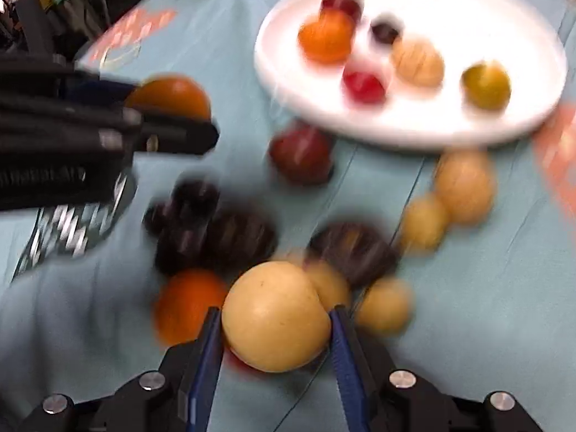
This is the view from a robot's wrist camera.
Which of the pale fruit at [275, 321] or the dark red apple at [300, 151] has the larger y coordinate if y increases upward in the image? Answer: the dark red apple
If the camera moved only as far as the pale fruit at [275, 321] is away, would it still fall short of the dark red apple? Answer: yes
